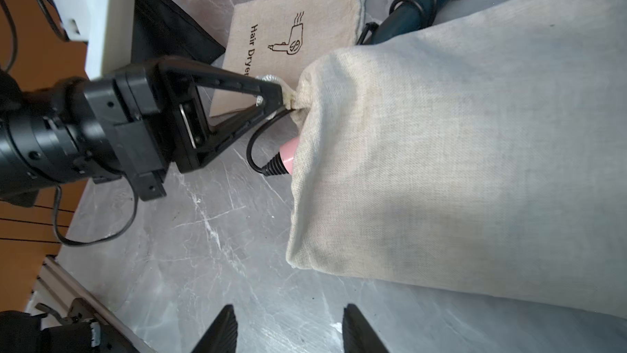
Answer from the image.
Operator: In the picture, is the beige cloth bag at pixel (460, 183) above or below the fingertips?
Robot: above
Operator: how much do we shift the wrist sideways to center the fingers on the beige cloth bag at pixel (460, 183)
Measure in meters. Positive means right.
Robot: 0.109
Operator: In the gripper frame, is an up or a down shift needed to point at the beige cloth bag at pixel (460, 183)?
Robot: up
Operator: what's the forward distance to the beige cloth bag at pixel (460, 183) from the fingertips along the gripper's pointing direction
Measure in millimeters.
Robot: 71
